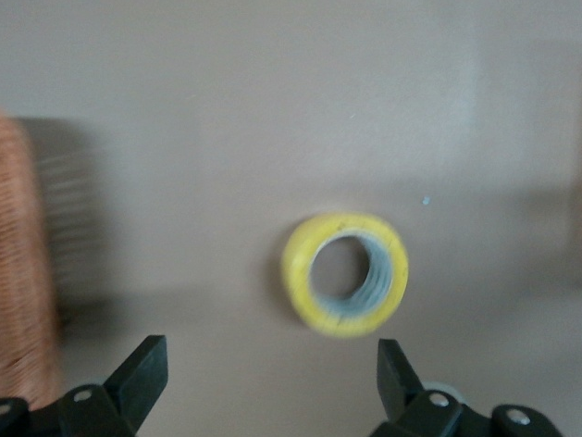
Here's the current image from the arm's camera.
Query: What's the camera's distance to the surface at (473, 366)?
Result: Its depth is about 15.9 inches.
Query: distance from camera to the tape seen at (345, 274)?
Result: The depth is 14.4 inches.
Query: Which is nearer in depth, the surface at (301, 251) or the surface at (38, 315)?
Result: That would be the surface at (38, 315).
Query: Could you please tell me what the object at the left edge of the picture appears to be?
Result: A woven, basket-like object
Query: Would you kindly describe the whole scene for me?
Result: A yellow roll of tape rests on a plain grey surface, with part of a brownish-orange woven object visible at the left edge. Two black gripper fingers reach in from the bottom of the picture. The image is slightly blurry, and soft shadows fall across the surface.
Query: Distance of the surface at (181, 118) from the lens?
Result: It's 12.7 inches away.
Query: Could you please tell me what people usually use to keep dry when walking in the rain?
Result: An umbrella or a raincoat
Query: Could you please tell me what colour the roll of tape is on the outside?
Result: The roll of tape is yellow on the outside.
